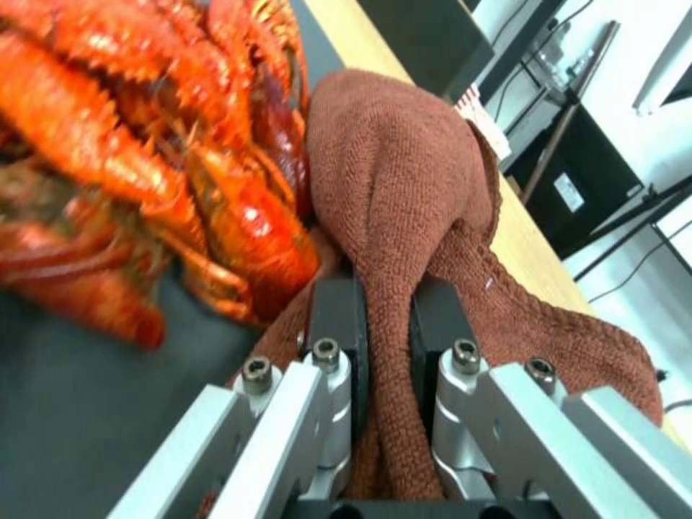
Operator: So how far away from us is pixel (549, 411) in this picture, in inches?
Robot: 2.6 in
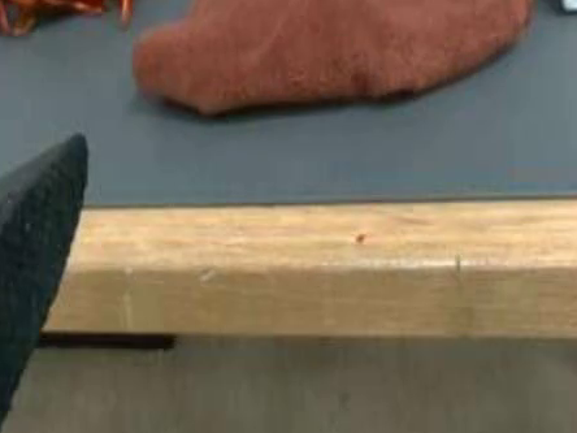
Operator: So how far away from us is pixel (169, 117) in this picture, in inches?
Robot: 10.0 in
